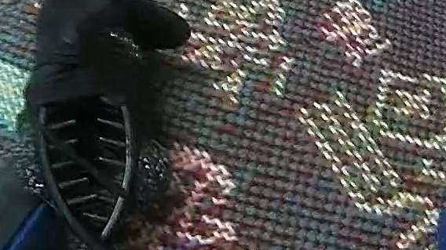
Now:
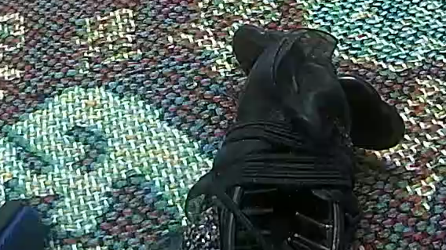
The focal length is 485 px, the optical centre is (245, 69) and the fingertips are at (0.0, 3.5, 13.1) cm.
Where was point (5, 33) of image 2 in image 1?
out of view
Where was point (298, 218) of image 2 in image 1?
[101, 123]
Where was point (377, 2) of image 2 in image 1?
out of view
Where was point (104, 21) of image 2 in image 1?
out of view
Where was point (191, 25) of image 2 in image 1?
out of view
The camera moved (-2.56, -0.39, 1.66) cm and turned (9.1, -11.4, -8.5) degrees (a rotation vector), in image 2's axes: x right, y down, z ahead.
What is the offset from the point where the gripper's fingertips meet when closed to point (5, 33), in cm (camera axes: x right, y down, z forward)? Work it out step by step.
Match in image 1: out of view, so can't triangulate
Depth by eye ≈ 14.6 cm
Right of the camera ≈ -7.9 cm
Down from the camera ≈ -1.2 cm
Offset = (right, down, depth) - fingertips = (-7.9, -1.2, 14.6) - (0.0, 3.5, 13.1) = (-7.9, -4.7, 1.5) cm
Between the fingers? no
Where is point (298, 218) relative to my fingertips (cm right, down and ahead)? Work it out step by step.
Match in image 1: (101, 123)
Lens distortion: small
With the camera's turn undone = (101, 123) rotated by (-9.1, 11.4, 8.5) degrees = (187, 184)
Shift in x = 187 - 298 = -111 px
Pixels from centre = 187 - 245 = -58 px
Depth = (focal length · move right - pixels from centre · move ahead) / shift = (485 · (-2.56) - (-58) · 1.66) / (-111) = (-1241.6 - (-96.28)) / (-111) = -1145.32 / (-111) = 10.3 cm
Right of the camera ≈ 1.2 cm
Down from the camera ≈ 3.3 cm
Offset = (right, down, depth) - fingertips = (1.2, 3.3, 10.3) - (0.0, 3.5, 13.1) = (1.2, -0.2, -2.8) cm
Between the fingers? maybe
